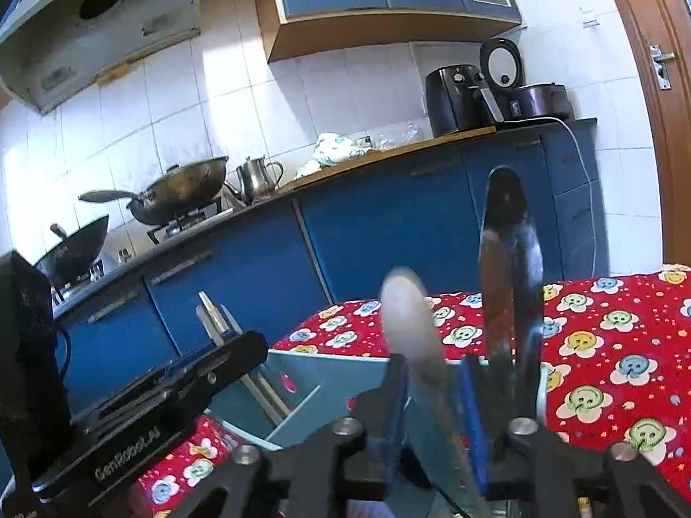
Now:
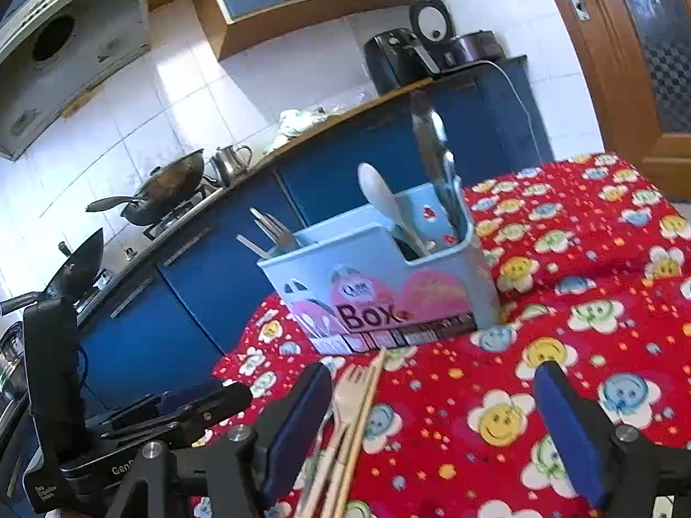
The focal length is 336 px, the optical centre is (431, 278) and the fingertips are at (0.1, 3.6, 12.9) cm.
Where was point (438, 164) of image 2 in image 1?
[515, 329]
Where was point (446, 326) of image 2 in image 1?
out of view
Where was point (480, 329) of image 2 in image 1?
out of view
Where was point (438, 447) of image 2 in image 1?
out of view
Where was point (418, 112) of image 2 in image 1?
[493, 223]
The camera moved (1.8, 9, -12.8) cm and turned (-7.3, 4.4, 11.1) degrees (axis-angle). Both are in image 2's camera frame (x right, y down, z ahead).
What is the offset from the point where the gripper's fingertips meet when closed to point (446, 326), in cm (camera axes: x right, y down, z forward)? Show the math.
Same point in image 1: out of view, so can't triangulate
Estimated depth: about 26.4 cm
Right of the camera = (x - centre x) * depth / focal length = (446 - 431) * 26.4 / 336 = 1.2 cm
Down from the camera = (y - centre y) * depth / focal length = (326 - 278) * 26.4 / 336 = 3.8 cm
Offset = (right, down, depth) - fingertips = (1.2, 3.8, 26.4) - (0.1, 3.6, 12.9) = (1.1, 0.2, 13.5) cm
Would the fingertips close on that exact spot? no
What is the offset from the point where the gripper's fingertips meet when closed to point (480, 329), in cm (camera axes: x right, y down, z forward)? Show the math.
Same point in image 1: out of view, so can't triangulate
Estimated depth: about 26.4 cm
Right of the camera: about 4.0 cm
Down from the camera: about 4.1 cm
Offset = (right, down, depth) - fingertips = (4.0, 4.1, 26.4) - (0.1, 3.6, 12.9) = (3.9, 0.5, 13.5) cm
Would the fingertips close on that exact spot? no
